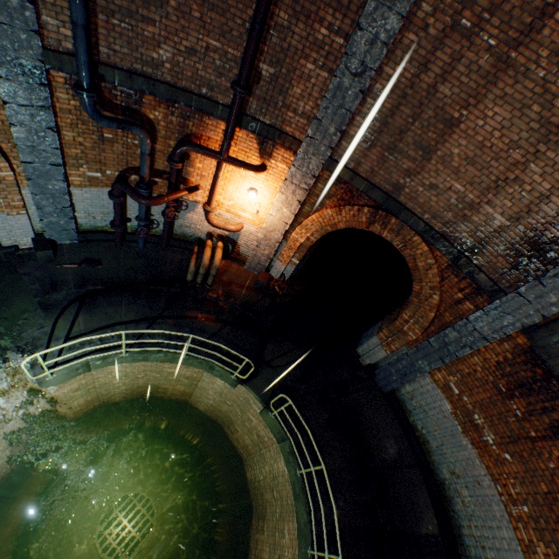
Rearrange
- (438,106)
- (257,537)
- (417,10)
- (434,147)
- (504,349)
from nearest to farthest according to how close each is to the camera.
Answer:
(417,10) → (438,106) → (434,147) → (504,349) → (257,537)

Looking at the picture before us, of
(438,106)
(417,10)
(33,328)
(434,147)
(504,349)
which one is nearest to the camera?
(417,10)

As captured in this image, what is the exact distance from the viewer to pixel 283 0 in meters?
4.74

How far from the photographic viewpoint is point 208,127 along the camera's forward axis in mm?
6293

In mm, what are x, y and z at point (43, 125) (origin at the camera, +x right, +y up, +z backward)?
(-4435, 2894, -5246)

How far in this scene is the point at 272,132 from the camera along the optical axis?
6.25m

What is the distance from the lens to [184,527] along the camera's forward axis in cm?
1357

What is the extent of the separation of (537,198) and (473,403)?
4.65m

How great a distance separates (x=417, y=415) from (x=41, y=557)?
1574cm

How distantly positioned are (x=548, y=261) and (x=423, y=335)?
3.09m

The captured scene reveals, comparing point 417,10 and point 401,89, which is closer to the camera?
point 417,10

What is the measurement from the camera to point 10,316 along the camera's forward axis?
649 centimetres

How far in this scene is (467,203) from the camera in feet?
18.9

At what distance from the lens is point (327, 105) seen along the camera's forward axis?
5637 millimetres

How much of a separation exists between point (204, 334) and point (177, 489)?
11.6 meters

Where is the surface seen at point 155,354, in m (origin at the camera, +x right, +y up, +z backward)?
(-3.24, -1.96, -7.32)

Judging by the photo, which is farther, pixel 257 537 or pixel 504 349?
pixel 257 537

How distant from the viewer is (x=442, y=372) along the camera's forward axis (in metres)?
7.15

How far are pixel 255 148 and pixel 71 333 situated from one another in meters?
6.25

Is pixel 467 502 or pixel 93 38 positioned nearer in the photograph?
pixel 93 38

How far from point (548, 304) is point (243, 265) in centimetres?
763

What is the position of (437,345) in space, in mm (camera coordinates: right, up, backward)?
(3920, -1640, -6949)

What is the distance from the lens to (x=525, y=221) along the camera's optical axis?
5.26m
